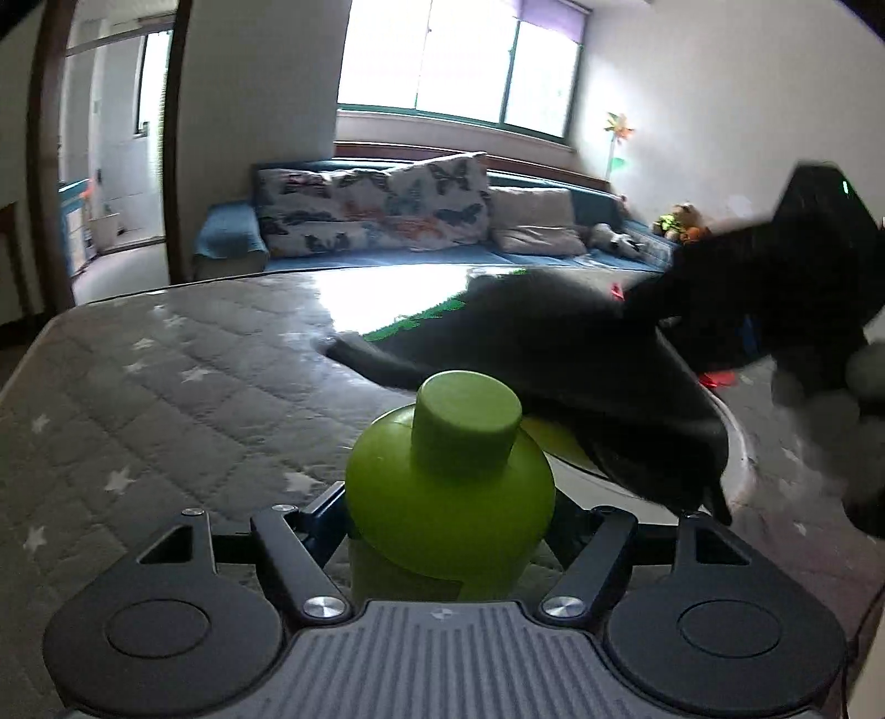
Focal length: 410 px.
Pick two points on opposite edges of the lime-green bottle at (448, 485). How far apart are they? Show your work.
True span ≈ 5.9 cm
Opposite edges: (345, 485), (553, 485)
Apparent span = 553 - 345 = 208 px
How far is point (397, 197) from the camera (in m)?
1.649
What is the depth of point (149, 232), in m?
2.713
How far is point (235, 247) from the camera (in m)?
1.020
